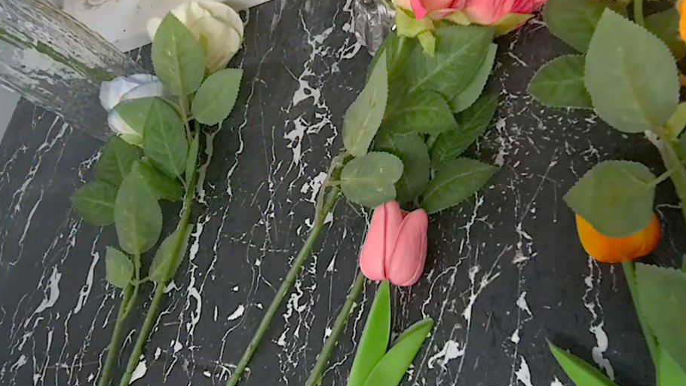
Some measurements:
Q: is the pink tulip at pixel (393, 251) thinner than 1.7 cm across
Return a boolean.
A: false
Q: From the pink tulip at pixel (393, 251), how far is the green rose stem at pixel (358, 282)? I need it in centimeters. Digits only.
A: 4.3
